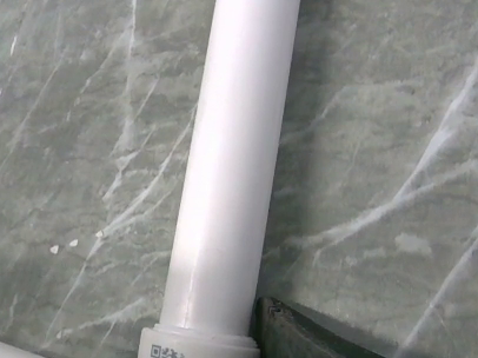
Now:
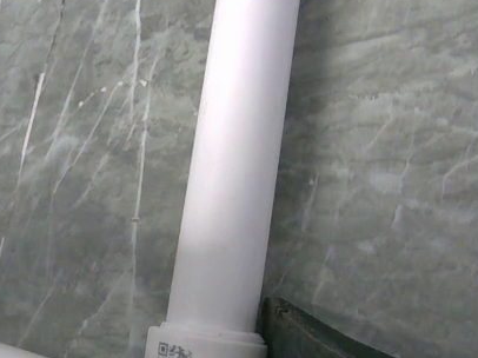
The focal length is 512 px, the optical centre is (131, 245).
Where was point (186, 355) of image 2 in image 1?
moved
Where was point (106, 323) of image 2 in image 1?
[107, 75]
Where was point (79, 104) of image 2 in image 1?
out of view
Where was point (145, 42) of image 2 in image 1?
out of view
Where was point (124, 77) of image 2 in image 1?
out of view
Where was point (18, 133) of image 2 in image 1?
out of view
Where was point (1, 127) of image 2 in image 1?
out of view
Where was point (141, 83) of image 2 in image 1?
out of view
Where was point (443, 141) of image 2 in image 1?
out of view
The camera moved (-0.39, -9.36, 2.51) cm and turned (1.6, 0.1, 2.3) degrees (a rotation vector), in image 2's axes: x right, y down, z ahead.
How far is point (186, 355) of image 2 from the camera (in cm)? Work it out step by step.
Same point in image 1: it moved, so can't triangulate
Depth by eye: about 13.1 cm
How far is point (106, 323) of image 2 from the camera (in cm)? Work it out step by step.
Same point in image 1: (107, 75)
Lens distortion: small
Corrected for the turn = (107, 75) rotated by (-1.6, -0.1, -2.3) degrees = (100, 92)
Parallax in y = 92 - 323 = -231 px
Pixels from centre = 92 - 245 = -153 px
Depth = (focal length * move down - pixels from centre * move ahead) / parallax = (512 * (-9.36) - (-153) * 2.51) / (-231) = (-4792.32 - (-384.03)) / (-231) = -4408.29 / (-231) = 19.1 cm
